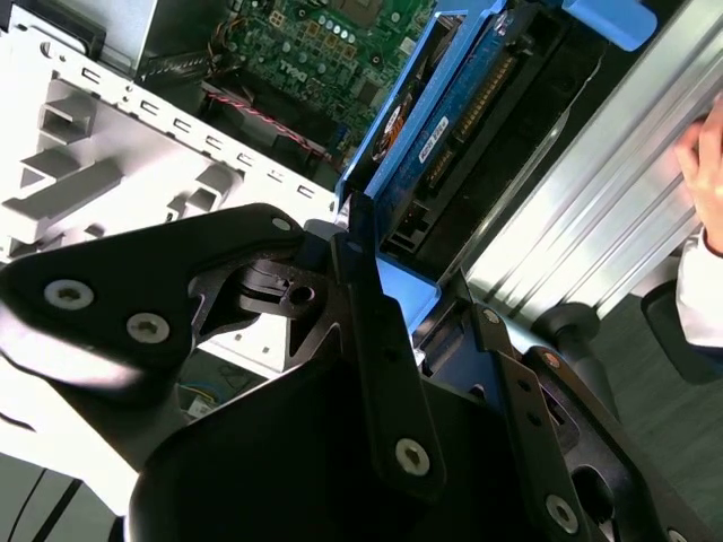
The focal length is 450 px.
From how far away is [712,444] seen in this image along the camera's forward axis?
1.765 metres

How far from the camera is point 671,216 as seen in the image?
0.482 metres

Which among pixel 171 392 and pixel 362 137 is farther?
pixel 362 137

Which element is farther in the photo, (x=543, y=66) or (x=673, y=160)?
(x=673, y=160)

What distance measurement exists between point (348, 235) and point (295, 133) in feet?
0.639

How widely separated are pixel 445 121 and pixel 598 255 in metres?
0.457

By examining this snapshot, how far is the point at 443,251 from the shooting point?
0.450ft

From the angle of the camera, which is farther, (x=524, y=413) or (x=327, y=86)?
(x=327, y=86)

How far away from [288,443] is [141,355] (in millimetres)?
25

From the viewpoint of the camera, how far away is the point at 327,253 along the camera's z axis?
0.376 ft

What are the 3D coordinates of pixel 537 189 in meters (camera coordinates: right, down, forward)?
(0.189, -0.085, 0.473)

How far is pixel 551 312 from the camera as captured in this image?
542 millimetres

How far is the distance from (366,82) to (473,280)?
254 mm

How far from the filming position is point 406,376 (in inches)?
3.18

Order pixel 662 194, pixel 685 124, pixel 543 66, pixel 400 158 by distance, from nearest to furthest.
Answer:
1. pixel 543 66
2. pixel 400 158
3. pixel 685 124
4. pixel 662 194

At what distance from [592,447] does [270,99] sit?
318 millimetres

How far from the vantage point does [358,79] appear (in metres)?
0.413

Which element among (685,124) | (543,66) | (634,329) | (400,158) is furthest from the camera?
(634,329)

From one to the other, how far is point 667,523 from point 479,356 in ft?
0.153

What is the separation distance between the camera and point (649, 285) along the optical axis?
2.167 ft

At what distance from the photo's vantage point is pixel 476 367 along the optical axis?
4.23 inches

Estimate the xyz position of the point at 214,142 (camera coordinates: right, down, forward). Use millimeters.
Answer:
(-94, -82, 288)

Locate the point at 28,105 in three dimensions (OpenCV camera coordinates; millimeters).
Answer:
(-337, -166, 449)
